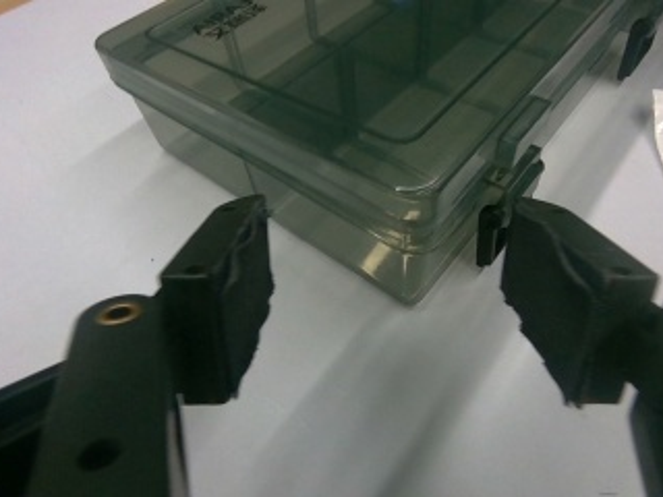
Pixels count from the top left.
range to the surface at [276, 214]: 6.0 inches.
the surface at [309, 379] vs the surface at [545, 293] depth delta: 1.7 inches.
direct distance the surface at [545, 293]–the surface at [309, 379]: 2.7 inches.
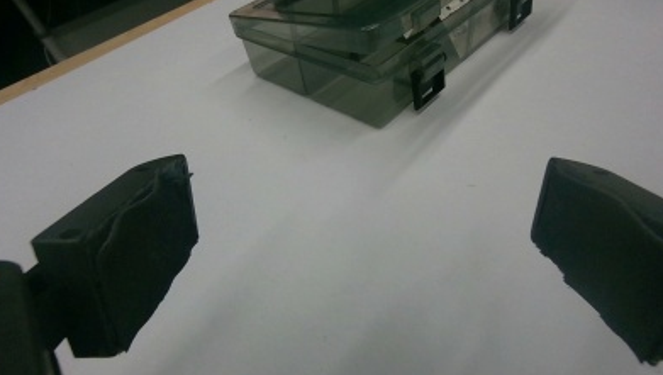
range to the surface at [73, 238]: 2.4 inches.
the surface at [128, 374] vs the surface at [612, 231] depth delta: 2.7 inches.
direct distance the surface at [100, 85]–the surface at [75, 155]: 3.9 inches.
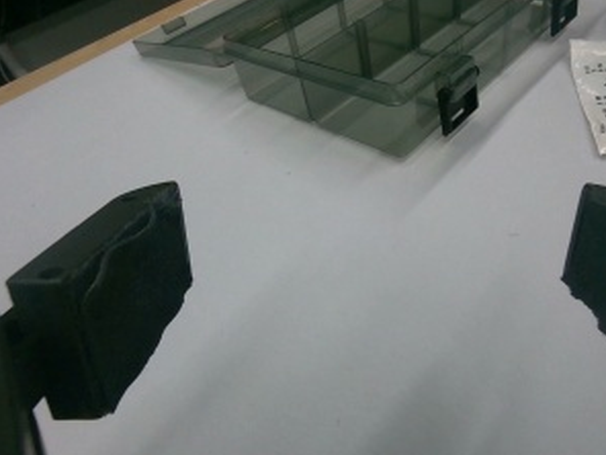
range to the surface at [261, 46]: 11.0 inches.
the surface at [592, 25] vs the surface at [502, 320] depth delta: 4.7 inches.
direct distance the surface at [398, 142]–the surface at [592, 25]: 6.9 inches.
